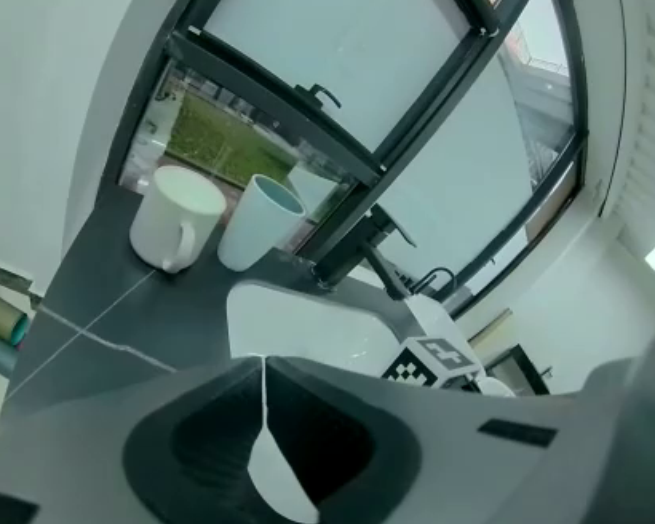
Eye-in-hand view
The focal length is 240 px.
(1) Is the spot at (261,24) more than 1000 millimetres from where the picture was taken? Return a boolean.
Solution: false
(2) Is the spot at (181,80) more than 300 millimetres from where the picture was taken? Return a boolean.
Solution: true
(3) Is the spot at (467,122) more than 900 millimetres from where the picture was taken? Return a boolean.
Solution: true
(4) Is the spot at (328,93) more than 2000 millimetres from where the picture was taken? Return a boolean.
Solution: false
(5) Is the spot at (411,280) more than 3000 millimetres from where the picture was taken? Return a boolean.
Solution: false
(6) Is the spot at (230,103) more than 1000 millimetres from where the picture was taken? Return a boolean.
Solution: false
